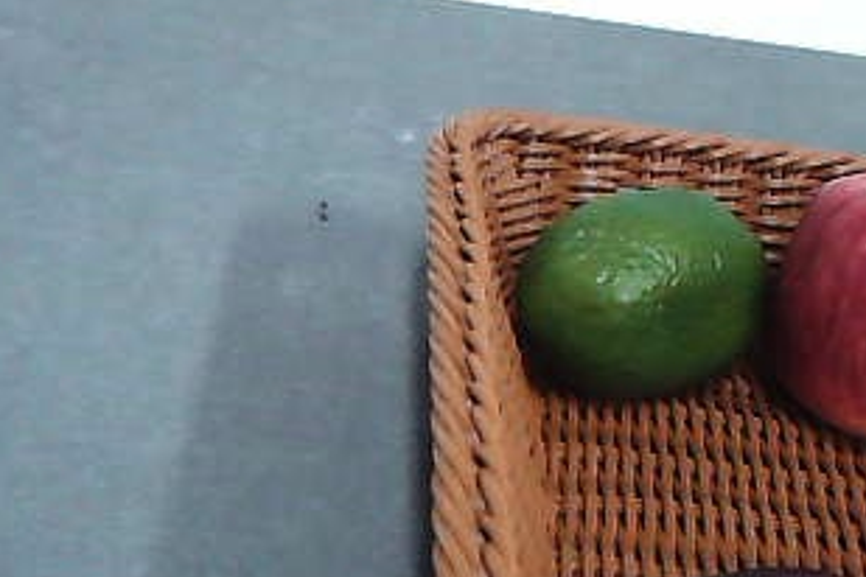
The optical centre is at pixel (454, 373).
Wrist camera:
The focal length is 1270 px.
<question>pos of the green lime relative to cam, x right, y up, z backward, in mm</question>
<answer>50, 21, -335</answer>
